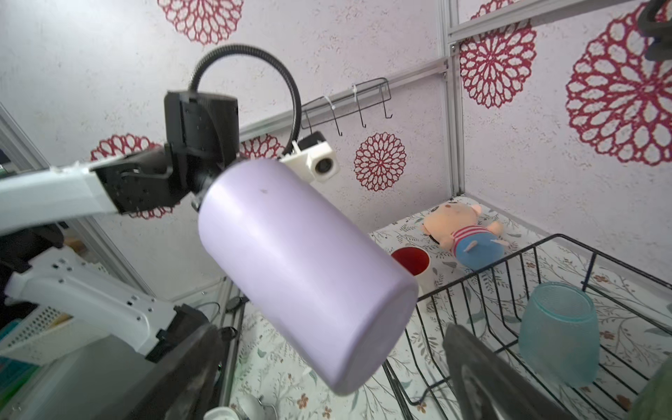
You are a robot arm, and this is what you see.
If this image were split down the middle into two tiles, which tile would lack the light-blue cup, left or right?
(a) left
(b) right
a
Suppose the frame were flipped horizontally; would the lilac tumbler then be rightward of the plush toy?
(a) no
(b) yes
b
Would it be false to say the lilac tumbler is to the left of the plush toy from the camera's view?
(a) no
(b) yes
a
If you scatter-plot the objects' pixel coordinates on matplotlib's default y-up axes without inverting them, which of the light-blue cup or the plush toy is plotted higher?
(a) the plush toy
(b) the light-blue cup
b
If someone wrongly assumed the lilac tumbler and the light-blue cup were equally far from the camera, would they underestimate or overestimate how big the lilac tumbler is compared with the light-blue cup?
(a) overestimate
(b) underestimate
a
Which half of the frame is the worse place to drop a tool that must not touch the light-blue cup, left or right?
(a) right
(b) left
a
